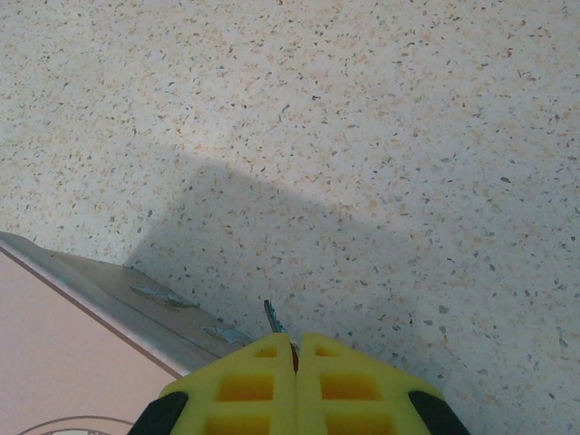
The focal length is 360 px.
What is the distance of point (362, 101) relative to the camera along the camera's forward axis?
0.656 ft

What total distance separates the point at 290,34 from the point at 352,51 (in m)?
0.044

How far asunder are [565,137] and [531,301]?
81 mm

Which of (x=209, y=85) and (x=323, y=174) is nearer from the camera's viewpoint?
(x=323, y=174)

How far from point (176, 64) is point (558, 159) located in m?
0.233

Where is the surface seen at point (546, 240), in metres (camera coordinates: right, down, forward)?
(0.115, 0.009, 0.159)

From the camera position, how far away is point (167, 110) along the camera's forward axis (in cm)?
23.3

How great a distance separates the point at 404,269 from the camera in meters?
0.170

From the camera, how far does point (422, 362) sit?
0.158 metres

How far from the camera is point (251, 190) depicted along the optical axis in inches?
7.94

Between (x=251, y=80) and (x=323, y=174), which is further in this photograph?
(x=251, y=80)

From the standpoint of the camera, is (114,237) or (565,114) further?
(114,237)

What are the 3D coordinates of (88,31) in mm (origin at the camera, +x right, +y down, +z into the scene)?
(-159, -149, 274)

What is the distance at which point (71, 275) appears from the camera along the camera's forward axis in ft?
0.417

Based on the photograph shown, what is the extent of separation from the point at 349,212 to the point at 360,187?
15 mm

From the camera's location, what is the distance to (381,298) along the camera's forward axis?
0.556 ft

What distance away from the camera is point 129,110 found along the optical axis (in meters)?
0.241

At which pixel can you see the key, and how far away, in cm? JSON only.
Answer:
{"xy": [274, 317], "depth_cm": 17.5}
